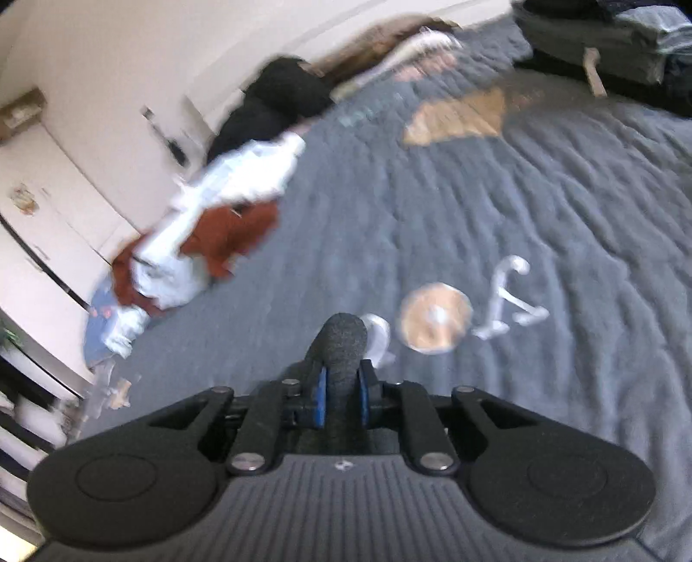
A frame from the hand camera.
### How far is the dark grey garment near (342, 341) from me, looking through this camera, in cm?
Roughly 14.3 centimetres.

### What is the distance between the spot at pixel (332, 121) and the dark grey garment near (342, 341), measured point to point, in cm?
Around 81.7 centimetres, point to point.

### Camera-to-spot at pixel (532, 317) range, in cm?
18.8 centimetres or so.

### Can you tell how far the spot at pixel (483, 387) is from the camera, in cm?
17.8 centimetres, roughly.

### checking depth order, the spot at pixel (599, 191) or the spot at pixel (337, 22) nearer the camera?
That would be the spot at pixel (599, 191).

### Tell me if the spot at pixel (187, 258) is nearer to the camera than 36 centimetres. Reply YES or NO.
NO.

